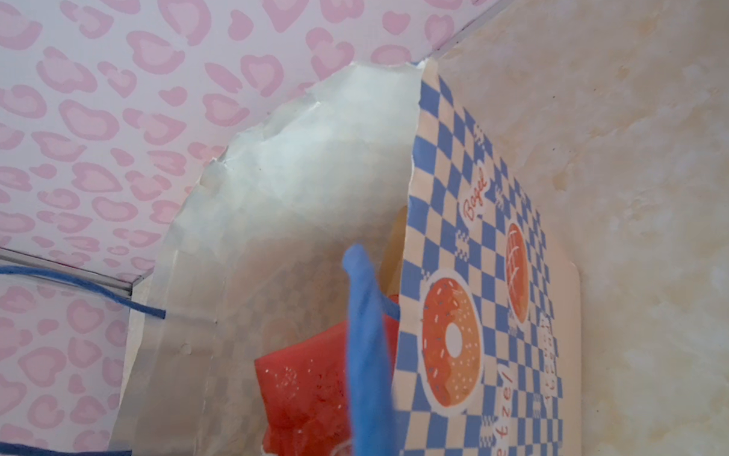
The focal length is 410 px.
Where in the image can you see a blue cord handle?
(366,369)

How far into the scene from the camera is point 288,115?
24.4 cm

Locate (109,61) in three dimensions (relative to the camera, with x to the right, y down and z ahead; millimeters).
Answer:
(-328, -199, 549)

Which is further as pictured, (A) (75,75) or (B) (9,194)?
(B) (9,194)

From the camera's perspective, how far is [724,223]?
0.304 meters

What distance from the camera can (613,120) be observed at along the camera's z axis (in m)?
0.385

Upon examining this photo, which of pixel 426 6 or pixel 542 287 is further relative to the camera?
pixel 426 6

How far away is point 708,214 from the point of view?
313 mm

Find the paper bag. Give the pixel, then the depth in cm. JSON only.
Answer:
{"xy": [442, 194], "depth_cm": 15.5}

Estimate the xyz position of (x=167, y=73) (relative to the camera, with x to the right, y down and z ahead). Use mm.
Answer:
(-266, -194, 572)

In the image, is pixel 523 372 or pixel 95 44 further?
pixel 95 44

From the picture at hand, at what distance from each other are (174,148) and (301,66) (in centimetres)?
25.1

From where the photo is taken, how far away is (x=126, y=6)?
501 millimetres

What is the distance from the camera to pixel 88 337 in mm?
873

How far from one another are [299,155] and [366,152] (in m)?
0.045

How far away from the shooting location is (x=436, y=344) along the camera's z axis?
0.138 m

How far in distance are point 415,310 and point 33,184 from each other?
2.614 ft

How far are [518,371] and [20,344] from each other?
0.949 meters

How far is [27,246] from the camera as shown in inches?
31.83
